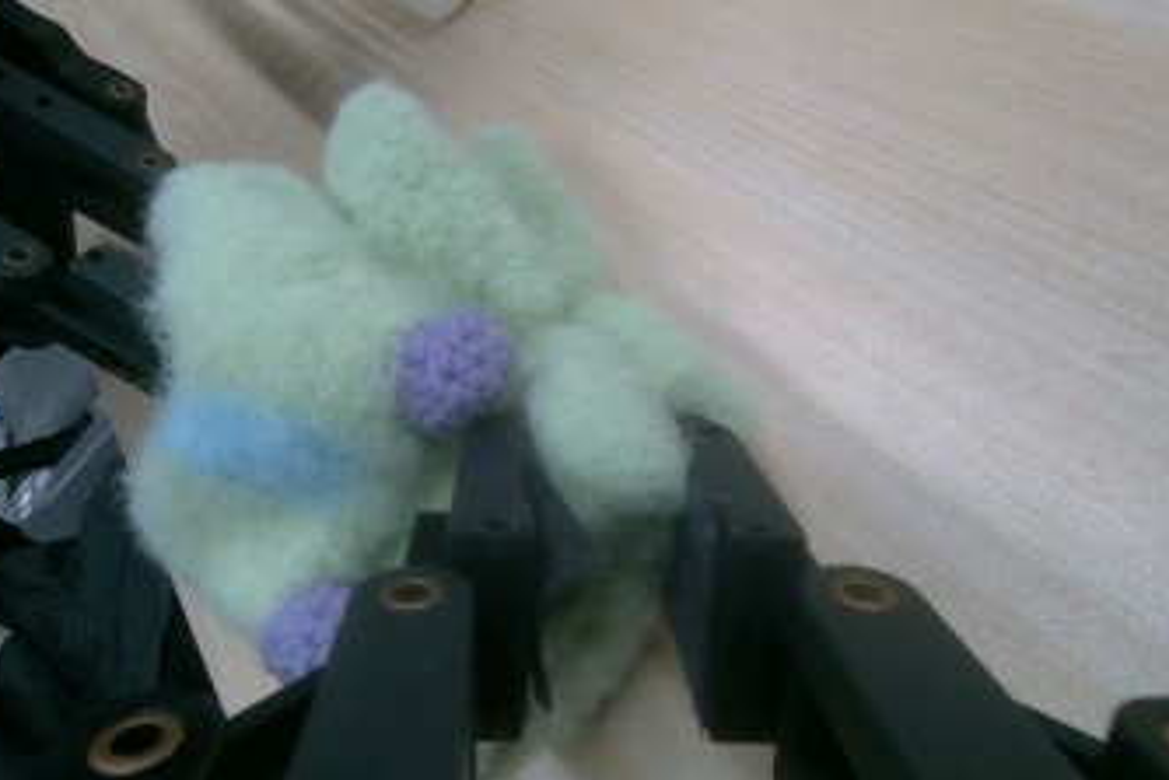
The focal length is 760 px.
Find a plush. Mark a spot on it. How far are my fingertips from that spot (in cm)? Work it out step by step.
Where the fingertips would meet: at (580, 464), depth ≈ 11.2 cm
Plush: at (383, 306), depth ≈ 9.5 cm
Ahead = object depth − fingertip depth = 9.5 − 11.2 = -1.7 cm
Right of the fingertips ≈ -2.6 cm
Down from the fingertips ≈ -2.1 cm
Total distance = √(ahead² + right² + down²) = √((-1.7)² + (-2.6)² + (-2.1)²) = 3.7 cm
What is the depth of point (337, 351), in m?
0.097
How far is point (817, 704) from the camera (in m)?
0.066
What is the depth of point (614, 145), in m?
0.157
